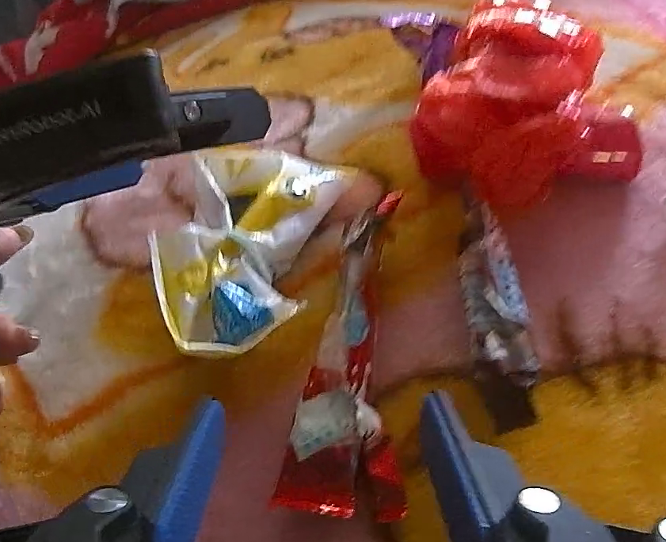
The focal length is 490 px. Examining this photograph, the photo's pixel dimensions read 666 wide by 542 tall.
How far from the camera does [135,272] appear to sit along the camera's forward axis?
206mm

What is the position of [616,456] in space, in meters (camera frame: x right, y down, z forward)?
(0.079, 0.050, 0.112)

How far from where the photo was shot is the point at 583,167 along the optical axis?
0.562 ft

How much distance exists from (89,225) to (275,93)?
136mm

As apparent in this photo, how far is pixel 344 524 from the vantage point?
11.9cm

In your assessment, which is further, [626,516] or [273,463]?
[273,463]

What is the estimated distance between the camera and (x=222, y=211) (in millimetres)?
172

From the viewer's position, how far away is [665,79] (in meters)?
0.22

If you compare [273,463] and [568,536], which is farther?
[273,463]

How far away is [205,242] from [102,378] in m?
0.07

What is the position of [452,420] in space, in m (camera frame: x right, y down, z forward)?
(0.026, 0.032, 0.102)

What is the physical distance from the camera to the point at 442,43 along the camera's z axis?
224 mm

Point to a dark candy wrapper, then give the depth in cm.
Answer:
(497, 311), 12.8 cm

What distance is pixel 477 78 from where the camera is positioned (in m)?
0.16

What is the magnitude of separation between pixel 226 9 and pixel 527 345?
469mm

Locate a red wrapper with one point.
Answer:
[343,414]

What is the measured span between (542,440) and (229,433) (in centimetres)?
9.4

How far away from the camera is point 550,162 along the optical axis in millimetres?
149

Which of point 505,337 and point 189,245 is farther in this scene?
point 189,245

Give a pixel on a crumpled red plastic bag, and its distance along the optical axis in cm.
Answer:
(513, 121), 15.2 cm
